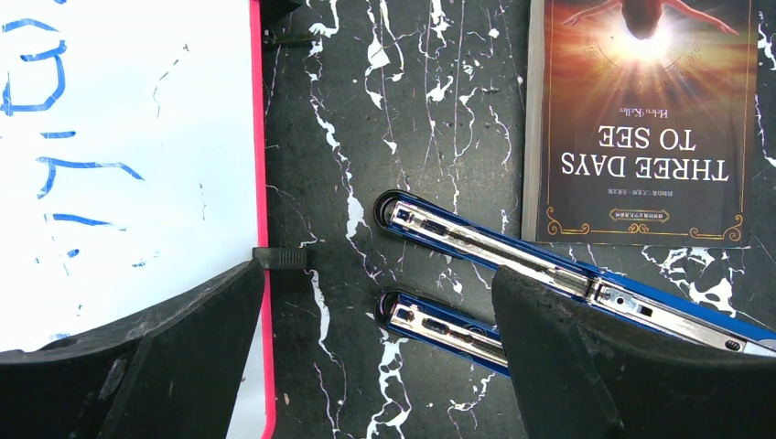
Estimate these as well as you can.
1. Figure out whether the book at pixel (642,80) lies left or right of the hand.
right
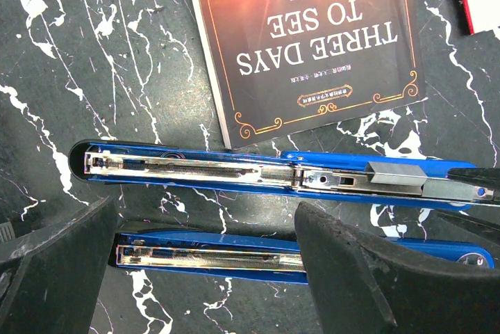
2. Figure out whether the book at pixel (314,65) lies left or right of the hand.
right
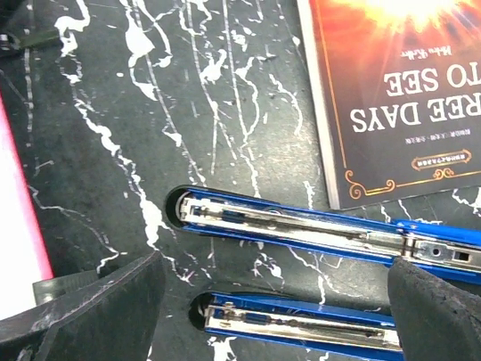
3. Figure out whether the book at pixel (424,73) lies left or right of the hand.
right
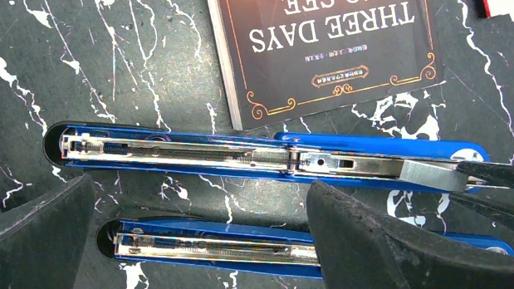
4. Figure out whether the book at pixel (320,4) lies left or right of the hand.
right
